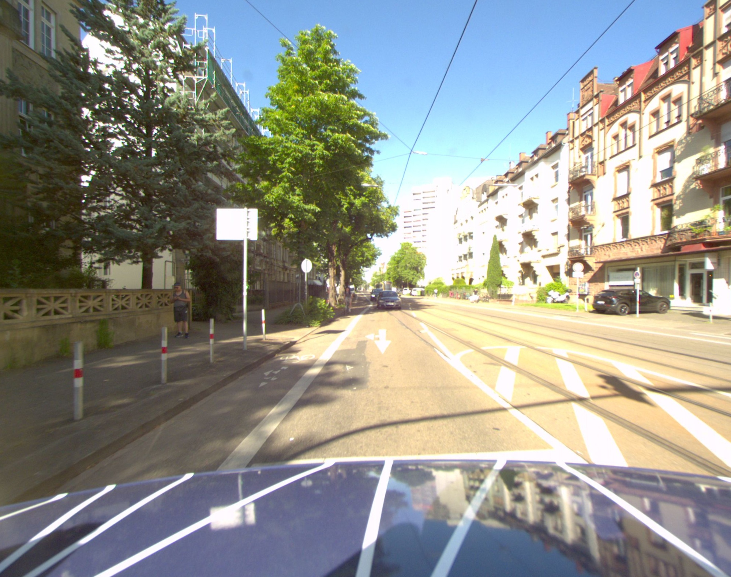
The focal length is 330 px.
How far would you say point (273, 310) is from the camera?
75.9 feet

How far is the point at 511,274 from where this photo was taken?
42.3m

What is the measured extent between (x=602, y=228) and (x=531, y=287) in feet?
38.5

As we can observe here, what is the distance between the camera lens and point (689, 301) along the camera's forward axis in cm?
1929

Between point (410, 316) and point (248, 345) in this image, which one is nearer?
point (248, 345)

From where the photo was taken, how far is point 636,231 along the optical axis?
22.7m

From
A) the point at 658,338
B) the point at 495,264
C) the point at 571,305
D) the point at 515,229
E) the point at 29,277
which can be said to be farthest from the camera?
the point at 515,229

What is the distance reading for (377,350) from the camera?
9.05 meters

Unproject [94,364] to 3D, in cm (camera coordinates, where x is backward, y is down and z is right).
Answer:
(-734, 159, -557)

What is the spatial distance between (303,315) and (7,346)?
9.45m

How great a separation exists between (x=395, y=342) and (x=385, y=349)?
4.19 feet

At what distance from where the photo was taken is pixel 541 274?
35.0m

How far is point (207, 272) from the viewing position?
14.3 metres

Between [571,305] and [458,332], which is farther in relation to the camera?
[571,305]

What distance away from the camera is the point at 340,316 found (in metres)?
20.9

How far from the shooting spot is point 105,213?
32.7 feet

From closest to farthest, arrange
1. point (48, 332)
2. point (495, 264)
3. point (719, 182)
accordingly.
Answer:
1. point (48, 332)
2. point (719, 182)
3. point (495, 264)

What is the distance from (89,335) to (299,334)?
624 cm

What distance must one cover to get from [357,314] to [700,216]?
70.1 ft

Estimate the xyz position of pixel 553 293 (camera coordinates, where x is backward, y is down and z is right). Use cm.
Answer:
(-2930, 49, 1732)

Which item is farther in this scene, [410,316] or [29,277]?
[410,316]

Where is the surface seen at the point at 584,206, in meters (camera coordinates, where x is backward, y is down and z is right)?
(-28.77, -7.44, 19.96)

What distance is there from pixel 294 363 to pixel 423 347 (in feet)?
12.0
